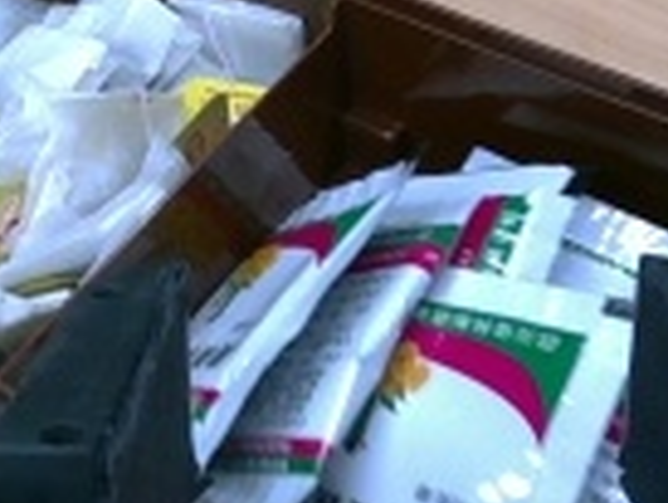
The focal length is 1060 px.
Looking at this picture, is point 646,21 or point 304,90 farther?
point 646,21

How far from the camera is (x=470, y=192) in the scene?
0.243 meters

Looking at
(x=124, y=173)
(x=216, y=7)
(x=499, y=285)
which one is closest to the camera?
(x=499, y=285)

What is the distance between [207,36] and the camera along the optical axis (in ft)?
0.921

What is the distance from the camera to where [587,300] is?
0.677ft

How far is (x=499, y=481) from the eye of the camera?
0.194 metres

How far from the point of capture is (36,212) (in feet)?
0.798

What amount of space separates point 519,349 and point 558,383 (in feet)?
0.037

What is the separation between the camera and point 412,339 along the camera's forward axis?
0.719 ft

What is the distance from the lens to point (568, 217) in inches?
8.86

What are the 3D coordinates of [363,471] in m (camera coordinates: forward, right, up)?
(0.208, 0.006, -0.043)

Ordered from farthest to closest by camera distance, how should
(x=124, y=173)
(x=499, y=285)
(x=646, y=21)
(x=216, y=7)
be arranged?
(x=646, y=21) > (x=216, y=7) > (x=124, y=173) > (x=499, y=285)

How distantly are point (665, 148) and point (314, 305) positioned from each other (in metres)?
0.084

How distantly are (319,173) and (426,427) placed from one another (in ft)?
0.319

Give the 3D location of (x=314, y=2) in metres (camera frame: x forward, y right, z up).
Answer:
(0.267, -0.005, 0.062)

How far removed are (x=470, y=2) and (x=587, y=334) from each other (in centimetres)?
17.3

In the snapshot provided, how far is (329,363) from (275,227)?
0.070m

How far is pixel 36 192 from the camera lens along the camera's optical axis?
0.803ft

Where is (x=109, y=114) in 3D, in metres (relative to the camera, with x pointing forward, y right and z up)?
(0.253, -0.053, 0.032)

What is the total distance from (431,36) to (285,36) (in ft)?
0.139

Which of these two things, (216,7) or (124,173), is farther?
(216,7)

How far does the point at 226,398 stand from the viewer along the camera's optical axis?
203 millimetres

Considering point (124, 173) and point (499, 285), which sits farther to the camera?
point (124, 173)
